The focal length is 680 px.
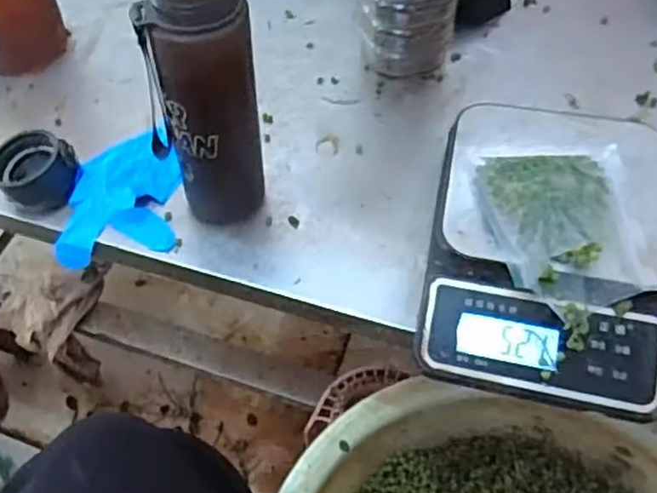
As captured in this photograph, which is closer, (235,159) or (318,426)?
(235,159)

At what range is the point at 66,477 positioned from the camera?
383mm

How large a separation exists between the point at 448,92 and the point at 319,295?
236 millimetres

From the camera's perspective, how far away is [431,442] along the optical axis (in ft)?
2.03

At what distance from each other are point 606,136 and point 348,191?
18.9cm

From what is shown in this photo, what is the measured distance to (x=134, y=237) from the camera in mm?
523

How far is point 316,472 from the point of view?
539 millimetres

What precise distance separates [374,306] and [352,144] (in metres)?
0.16

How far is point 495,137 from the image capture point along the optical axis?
51.3cm

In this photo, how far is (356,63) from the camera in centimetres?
63.6

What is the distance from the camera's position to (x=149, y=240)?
1.714ft

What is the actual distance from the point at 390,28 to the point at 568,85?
0.545 ft

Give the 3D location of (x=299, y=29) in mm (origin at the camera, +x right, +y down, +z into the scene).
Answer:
(-29, -216, 677)

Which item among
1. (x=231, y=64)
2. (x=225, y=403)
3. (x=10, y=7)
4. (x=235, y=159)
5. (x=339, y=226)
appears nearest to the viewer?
(x=231, y=64)

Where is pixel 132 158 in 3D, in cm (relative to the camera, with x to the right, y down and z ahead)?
(-16.3, -7.3, 55.5)

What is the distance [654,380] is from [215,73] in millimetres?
328

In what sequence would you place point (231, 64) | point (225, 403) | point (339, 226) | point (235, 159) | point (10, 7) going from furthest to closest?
point (225, 403) → point (10, 7) → point (339, 226) → point (235, 159) → point (231, 64)

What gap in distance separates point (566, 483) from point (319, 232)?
290 mm

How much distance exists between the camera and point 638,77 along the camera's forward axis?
0.63 m

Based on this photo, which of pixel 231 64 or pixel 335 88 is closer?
pixel 231 64

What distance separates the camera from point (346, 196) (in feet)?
1.80

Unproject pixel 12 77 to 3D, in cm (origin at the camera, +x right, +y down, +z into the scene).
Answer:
(-30.6, -16.3, 63.3)
